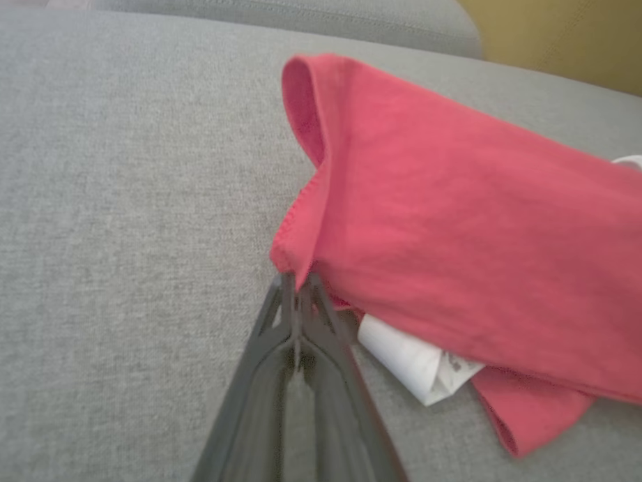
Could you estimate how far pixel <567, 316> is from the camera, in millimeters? About 110 mm.
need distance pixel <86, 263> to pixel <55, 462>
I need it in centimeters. They're about 5.8 cm apart.
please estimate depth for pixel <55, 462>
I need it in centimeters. Its depth is about 7.5 cm.
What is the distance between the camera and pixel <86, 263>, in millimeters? Depth: 105 mm.
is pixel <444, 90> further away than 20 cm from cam yes
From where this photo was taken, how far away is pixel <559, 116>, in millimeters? The camera is 279 mm from pixel <559, 116>.
